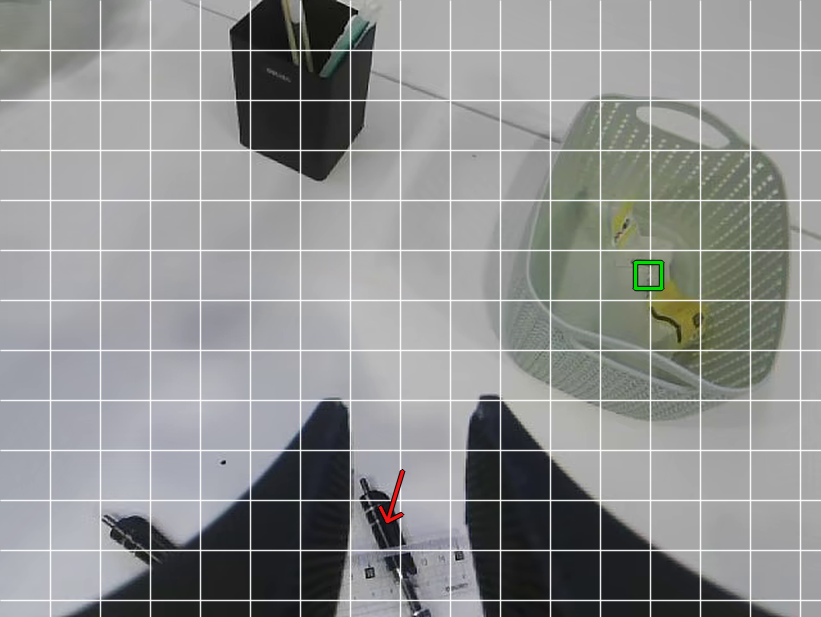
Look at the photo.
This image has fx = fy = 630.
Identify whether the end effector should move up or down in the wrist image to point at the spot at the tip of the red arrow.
down
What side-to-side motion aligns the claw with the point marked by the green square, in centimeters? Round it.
19 to the right
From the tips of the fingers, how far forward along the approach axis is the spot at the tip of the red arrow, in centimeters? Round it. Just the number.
17
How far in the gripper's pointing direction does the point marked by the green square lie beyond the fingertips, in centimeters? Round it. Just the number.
32
